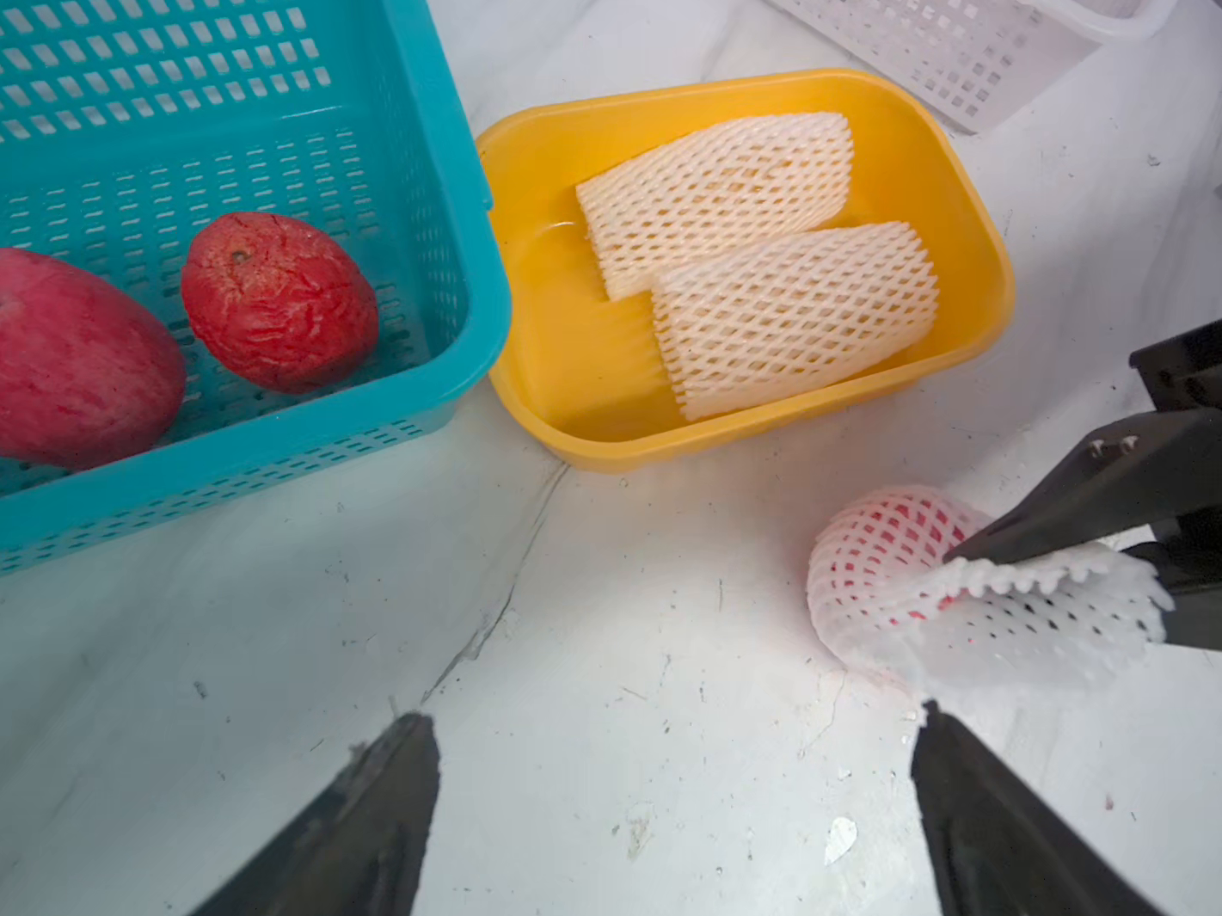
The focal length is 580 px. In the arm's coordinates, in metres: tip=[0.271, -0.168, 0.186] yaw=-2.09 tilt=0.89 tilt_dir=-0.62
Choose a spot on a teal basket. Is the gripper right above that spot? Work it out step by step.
Teal basket: at (135, 73)
Going straight down, the gripper lands at: (637, 715)
Error right in the image ~ -0.254 m
Error up in the image ~ 0.266 m
Image right, in the arm's axes = (cos(yaw), sin(yaw)) = (cos(-2.09), sin(-2.09)) = (-0.496, -0.868)
Image up, in the arm's axes = (-sin(yaw), cos(yaw)) = (0.868, -0.496)
Move = error right * image right + error up * image up = -0.254 * (-0.496, -0.868) + 0.266 * (0.868, -0.496) = (0.357, 0.089) m
Target = tip + move = (0.271, -0.168) + (0.357, 0.089) = (0.628, -0.079) m
Distance to move = sqrt(0.357**2 + 0.089**2) = 0.368 m
Lined up (within 0.02 m)? 0.368 >= 0.02, so no
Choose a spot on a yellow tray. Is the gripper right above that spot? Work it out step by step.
Yellow tray: at (582, 385)
Going straight down, the gripper lands at: (637, 715)
Error right in the image ~ -0.032 m
Error up in the image ~ 0.141 m
Image right, in the arm's axes = (cos(yaw), sin(yaw)) = (cos(-2.09), sin(-2.09)) = (-0.496, -0.868)
Image up, in the arm's axes = (-sin(yaw), cos(yaw)) = (0.868, -0.496)
Move = error right * image right + error up * image up = -0.032 * (-0.496, -0.868) + 0.141 * (0.868, -0.496) = (0.138, -0.042) m
Target = tip + move = (0.271, -0.168) + (0.138, -0.042) = (0.409, -0.210) m
Distance to move = sqrt(0.138**2 + (-0.042)**2) = 0.144 m
Lined up (within 0.02 m)? 0.144 >= 0.02, so no
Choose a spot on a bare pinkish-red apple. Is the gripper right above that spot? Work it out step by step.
Bare pinkish-red apple: at (38, 364)
Going straight down, the gripper lands at: (637, 715)
Error right in the image ~ -0.215 m
Error up in the image ~ 0.105 m
Image right, in the arm's axes = (cos(yaw), sin(yaw)) = (cos(-2.09), sin(-2.09)) = (-0.496, -0.868)
Image up, in the arm's axes = (-sin(yaw), cos(yaw)) = (0.868, -0.496)
Move = error right * image right + error up * image up = -0.215 * (-0.496, -0.868) + 0.105 * (0.868, -0.496) = (0.198, 0.135) m
Target = tip + move = (0.271, -0.168) + (0.198, 0.135) = (0.469, -0.033) m
Distance to move = sqrt(0.198**2 + 0.135**2) = 0.240 m
Lined up (within 0.02 m)? 0.240 >= 0.02, so no
